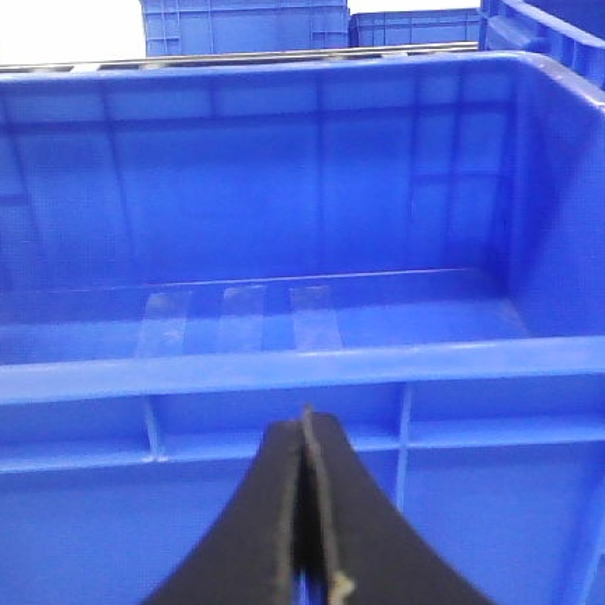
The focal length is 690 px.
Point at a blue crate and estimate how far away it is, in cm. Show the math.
Location: (298, 18)
Endpoints: (144, 27), (347, 18)
Apparent size = sqrt((347 - 144)^2 + (27 - 18)^2) = 203 px
Actual size ≈ 40.9 cm
Depth = focal length * actual size / apparent size = 690 * 40.9 / 203 = 139.0 cm
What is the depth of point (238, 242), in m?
0.499
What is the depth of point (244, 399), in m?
0.182
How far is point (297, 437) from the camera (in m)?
0.104
